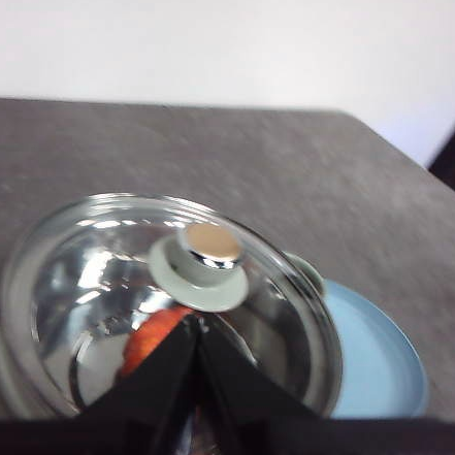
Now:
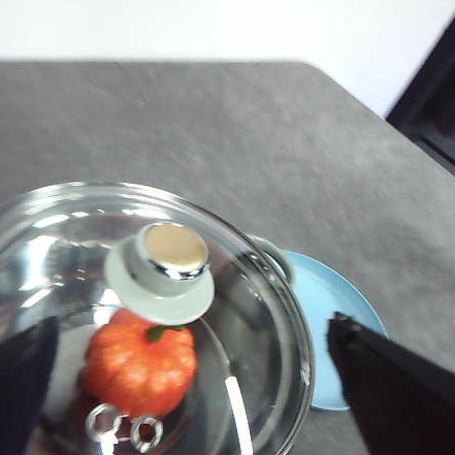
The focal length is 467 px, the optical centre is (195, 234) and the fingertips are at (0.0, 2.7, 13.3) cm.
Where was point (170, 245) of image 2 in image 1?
[208, 240]
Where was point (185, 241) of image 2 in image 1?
[221, 239]
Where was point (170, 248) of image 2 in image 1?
[208, 242]
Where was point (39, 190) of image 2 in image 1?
[93, 196]
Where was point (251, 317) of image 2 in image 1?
[280, 323]
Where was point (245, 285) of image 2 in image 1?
[274, 293]
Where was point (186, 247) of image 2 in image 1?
[222, 243]
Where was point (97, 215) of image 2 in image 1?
[143, 224]
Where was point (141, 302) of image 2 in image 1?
[181, 290]
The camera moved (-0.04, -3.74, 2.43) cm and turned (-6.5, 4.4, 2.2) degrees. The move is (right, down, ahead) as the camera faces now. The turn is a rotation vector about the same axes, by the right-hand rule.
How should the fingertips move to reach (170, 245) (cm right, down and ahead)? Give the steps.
Match in image 1: (208, 240)
Lens distortion: small
Without the rotation = (208, 240) rotated by (6.5, -4.4, -2.2) degrees = (171, 187)
Disparity in y = 187 − 245 = -58 px
Pixels from centre = 187 − 234 = -47 px
Depth = (focal length × move down − pixels from centre × move ahead) ÷ disparity = (467 × (-3.74) − (-47) × 2.43) ÷ (-58) = (-1746.58 − (-114.21)) ÷ (-58) = -1632.37 ÷ (-58) = 28.1 cm
Right of the camera = (x − centre x) × depth ÷ focal length = (170 − 195) × 28.1 ÷ 467 = -1.5 cm
Down from the camera = (y − centre y) × depth ÷ focal length = (245 − 234) × 28.1 ÷ 467 = 0.7 cm
From the fingertips = (right, down, depth) − fingertips = (-1.5, 0.7, 28.1) − (0.0, 2.7, 13.3) = (-1.5, -2.0, 14.8) cm
Between the fingers? no
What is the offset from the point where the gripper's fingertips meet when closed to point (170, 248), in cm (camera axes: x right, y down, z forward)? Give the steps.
Match in image 1: (208, 242)
Lens distortion: small
Without the rotation = (208, 242) rotated by (6.5, -4.4, -2.2) degrees = (171, 189)
Disparity in y = 189 − 248 = -59 px
Pixels from centre = 189 − 234 = -45 px
Depth = (focal length × move down − pixels from centre × move ahead) ÷ disparity = (467 × (-3.74) − (-45) × 2.43) ÷ (-59) = (-1746.58 − (-109.35)) ÷ (-59) = -1637.23 ÷ (-59) = 27.7 cm
Right of the camera = (x − centre x) × depth ÷ focal length = (170 − 195) × 27.7 ÷ 467 = -1.5 cm
Down from the camera = (y − centre y) × depth ÷ focal length = (248 − 234) × 27.7 ÷ 467 = 0.8 cm
From the fingertips = (right, down, depth) − fingertips = (-1.5, 0.8, 27.7) − (0.0, 2.7, 13.3) = (-1.5, -1.9, 14.4) cm
Between the fingers? no
